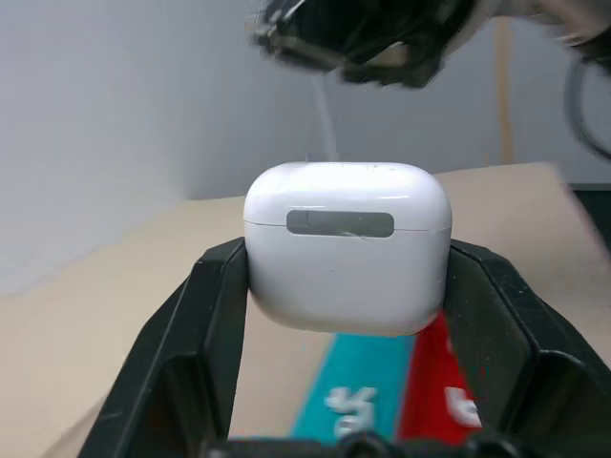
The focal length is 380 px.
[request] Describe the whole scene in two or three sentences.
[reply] A small, glossy, rounded item is gripped between two black jaws in the foreground. Behind it is a blurry beige surface with a colorful item that has light markings, set against a pale grey wall. Part of a dark and silvery mechanical device hangs at the top, with a dark cable at the right.
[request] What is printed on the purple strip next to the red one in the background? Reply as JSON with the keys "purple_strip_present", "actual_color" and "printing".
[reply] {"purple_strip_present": false, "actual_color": "teal", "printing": "blurry white markings, not legible"}
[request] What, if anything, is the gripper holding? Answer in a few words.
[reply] A white earbud-style case
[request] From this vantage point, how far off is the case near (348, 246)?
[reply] 87 millimetres.
